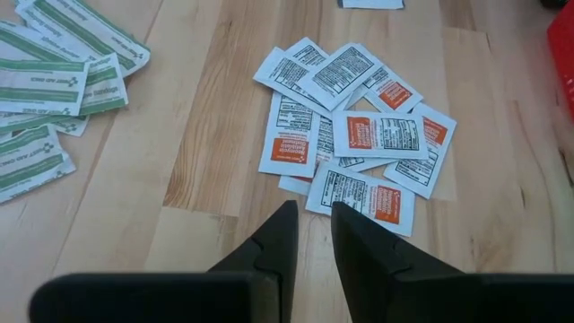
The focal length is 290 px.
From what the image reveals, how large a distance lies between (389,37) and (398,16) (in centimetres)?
2.5

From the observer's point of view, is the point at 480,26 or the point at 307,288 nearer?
the point at 307,288

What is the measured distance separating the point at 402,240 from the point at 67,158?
182mm

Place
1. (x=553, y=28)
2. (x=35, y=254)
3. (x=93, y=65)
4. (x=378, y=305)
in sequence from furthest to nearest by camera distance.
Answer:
(x=553, y=28), (x=93, y=65), (x=35, y=254), (x=378, y=305)

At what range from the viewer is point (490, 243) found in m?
0.172

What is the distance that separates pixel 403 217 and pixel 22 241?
0.681 ft

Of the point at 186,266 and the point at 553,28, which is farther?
the point at 553,28

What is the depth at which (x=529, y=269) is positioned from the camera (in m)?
0.168

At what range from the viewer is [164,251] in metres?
0.155

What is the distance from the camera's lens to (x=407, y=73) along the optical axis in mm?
214

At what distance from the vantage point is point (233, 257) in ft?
0.214

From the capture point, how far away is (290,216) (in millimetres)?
91

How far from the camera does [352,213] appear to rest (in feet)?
0.308

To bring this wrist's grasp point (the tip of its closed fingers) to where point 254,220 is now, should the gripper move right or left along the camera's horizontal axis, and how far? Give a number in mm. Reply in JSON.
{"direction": "left", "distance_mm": 28}

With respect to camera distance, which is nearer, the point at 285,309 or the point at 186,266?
the point at 285,309

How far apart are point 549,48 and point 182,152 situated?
0.296 meters

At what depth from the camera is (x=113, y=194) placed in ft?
0.537

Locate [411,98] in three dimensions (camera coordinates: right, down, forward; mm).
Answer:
(88, -44, 203)

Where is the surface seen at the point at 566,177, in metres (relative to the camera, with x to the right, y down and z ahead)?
(0.187, 0.010, 0.193)

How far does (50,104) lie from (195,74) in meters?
0.087

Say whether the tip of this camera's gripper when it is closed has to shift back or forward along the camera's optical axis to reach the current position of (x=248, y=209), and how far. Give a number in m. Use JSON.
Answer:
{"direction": "forward", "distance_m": 0.058}

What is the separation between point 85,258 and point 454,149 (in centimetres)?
22.8

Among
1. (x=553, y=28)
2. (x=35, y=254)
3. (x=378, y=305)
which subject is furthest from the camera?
(x=553, y=28)

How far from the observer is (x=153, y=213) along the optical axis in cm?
16.2

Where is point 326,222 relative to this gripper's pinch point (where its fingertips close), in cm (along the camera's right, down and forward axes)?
(1.3, 1.7, 5.8)

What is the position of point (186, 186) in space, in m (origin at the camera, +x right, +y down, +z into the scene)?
(-0.058, 0.014, 0.169)

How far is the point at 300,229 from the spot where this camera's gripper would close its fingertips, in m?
0.059
